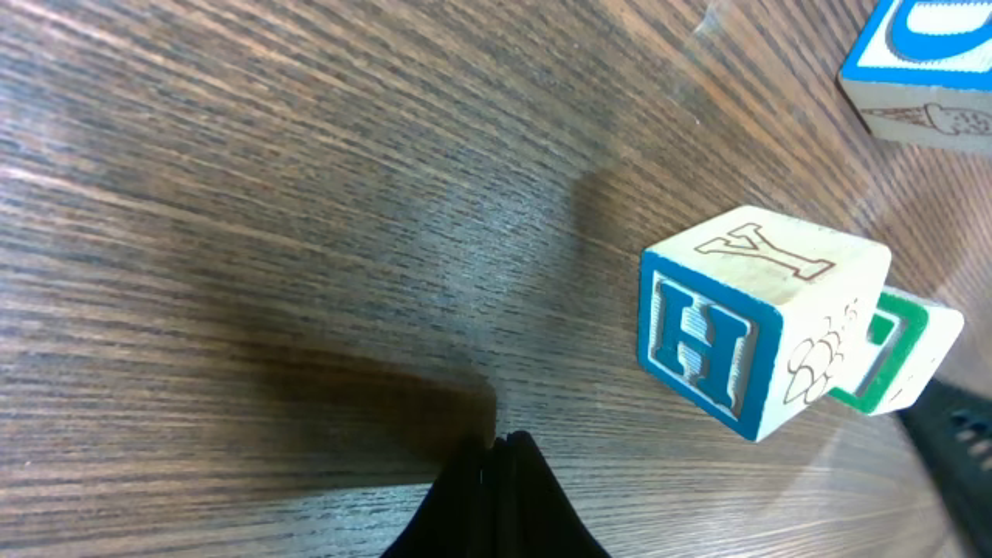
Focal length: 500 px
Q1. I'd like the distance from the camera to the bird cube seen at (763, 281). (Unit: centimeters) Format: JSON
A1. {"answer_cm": 8.1}

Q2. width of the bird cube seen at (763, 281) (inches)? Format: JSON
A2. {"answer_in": 1.5}

